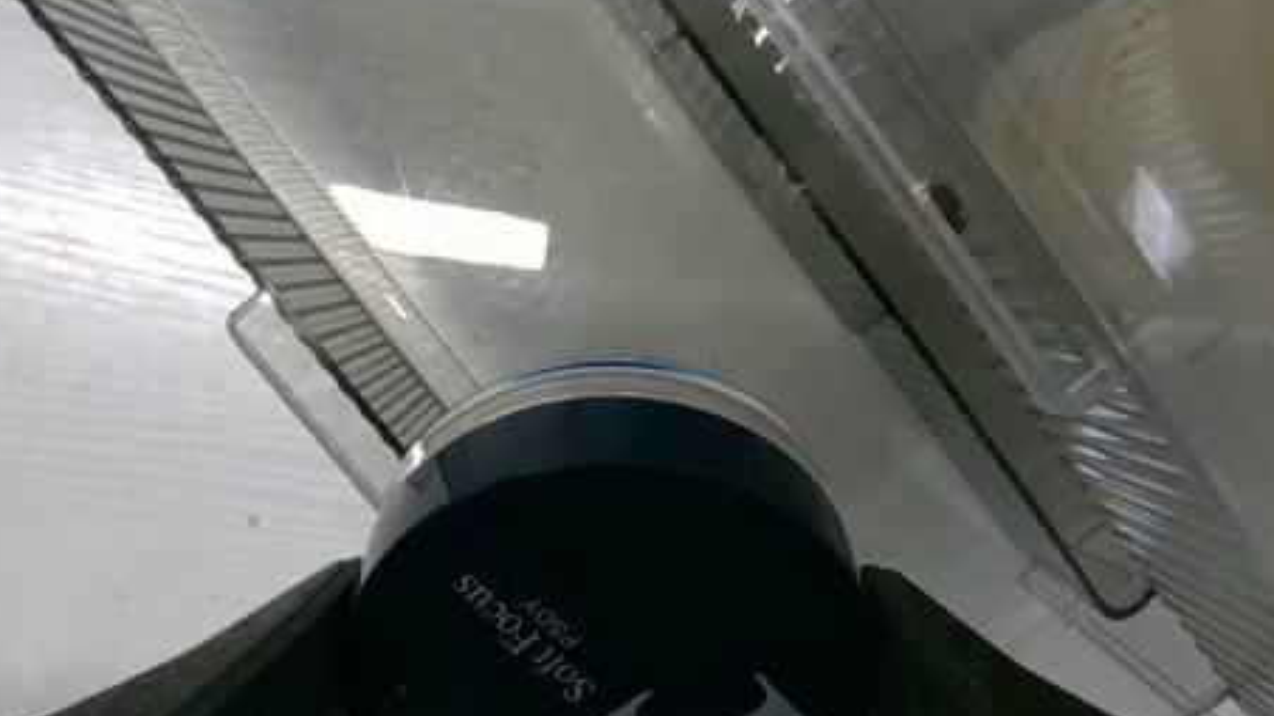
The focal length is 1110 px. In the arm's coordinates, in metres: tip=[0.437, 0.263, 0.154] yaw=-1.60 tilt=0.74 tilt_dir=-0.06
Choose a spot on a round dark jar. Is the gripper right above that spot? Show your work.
Round dark jar: pixel (613, 658)
Going straight down, the gripper lands at: (612, 593)
Offset right in the image ≈ 0.000 m
Offset up in the image ≈ -0.002 m
Image right, in the arm's axes = (cos(yaw), sin(yaw)) = (cos(-1.60), sin(-1.60)) = (-0.029, -1.000)
Image up, in the arm's axes = (-sin(yaw), cos(yaw)) = (1.000, -0.029)
Move = offset right * image right + offset up * image up = 0.000 * (-0.029, -1.000) + (-0.002) * (1.000, -0.029) = (-0.002, 0.000) m
Target = tip + move = (0.437, 0.263) + (-0.002, 0.000) = (0.435, 0.263) m
Distance to move = sqrt((-0.002)^2 + 0.000^2) = 0.002 m
Lined up (within 0.02 m)? 0.002 < 0.02, so yes
